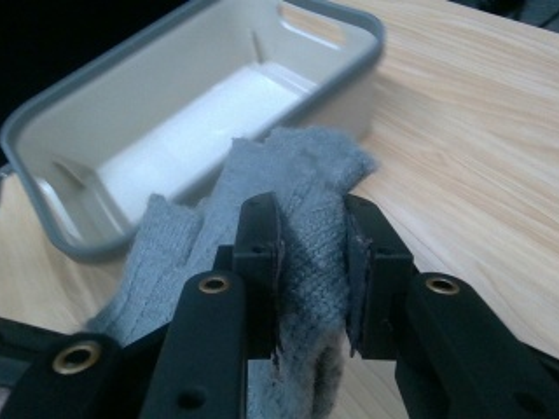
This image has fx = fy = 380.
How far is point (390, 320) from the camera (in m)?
0.08
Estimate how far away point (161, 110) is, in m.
0.39
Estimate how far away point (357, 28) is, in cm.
29.2
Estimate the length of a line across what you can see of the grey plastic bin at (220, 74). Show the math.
True size ≈ 27.5 cm
Edge pixels: (25, 189), (375, 19)
Apparent size = √((375 - 25)² + (189 - 19)²) = 389 px
